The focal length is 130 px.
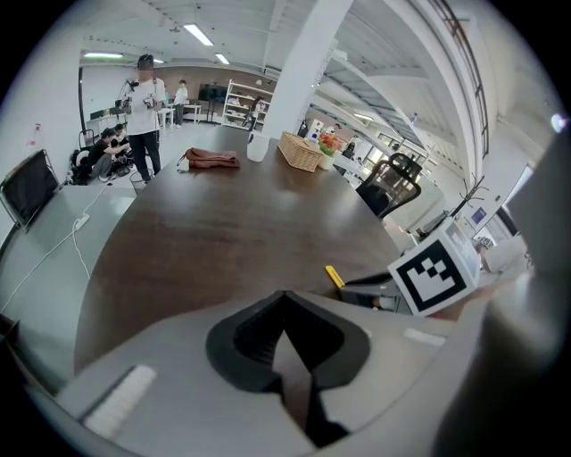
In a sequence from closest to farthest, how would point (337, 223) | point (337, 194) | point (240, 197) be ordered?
1. point (240, 197)
2. point (337, 223)
3. point (337, 194)

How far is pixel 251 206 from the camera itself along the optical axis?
0.945 ft

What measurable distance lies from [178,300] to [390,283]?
0.928 ft

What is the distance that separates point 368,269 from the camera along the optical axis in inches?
11.11

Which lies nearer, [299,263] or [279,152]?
[299,263]

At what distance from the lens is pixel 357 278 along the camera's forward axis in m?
0.252

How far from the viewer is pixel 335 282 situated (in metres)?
0.225

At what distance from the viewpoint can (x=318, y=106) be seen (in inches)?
33.34

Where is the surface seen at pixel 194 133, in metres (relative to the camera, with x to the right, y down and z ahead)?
(-2.594, -2.754, 2.975)

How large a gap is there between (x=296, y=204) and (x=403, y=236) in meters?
3.934

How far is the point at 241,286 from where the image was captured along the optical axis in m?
0.173

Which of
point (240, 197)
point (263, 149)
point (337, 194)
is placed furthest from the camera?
point (337, 194)

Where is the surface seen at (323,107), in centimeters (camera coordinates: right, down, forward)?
(32.0, -98.0, 84.6)

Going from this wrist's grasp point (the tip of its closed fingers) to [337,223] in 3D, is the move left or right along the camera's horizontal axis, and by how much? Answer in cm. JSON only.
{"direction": "right", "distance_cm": 14.4}

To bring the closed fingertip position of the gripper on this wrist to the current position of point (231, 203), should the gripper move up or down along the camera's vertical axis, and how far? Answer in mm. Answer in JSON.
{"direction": "up", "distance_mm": 108}

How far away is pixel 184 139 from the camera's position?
2.524 m

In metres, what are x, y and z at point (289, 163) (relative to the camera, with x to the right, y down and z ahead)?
(0.024, -0.276, 0.539)

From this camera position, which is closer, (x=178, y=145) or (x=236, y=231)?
(x=236, y=231)

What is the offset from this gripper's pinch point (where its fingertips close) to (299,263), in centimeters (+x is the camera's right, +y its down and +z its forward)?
(1.9, 0.9, 12.1)

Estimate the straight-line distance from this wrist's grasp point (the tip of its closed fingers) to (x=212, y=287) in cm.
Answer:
11.4

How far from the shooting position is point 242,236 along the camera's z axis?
0.228 metres

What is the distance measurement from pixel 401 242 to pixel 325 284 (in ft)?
11.039

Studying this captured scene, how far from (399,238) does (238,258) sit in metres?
3.557

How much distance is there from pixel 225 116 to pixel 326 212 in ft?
19.206

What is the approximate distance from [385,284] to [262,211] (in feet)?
0.855

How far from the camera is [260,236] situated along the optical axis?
0.796 ft

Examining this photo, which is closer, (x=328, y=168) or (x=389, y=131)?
(x=328, y=168)
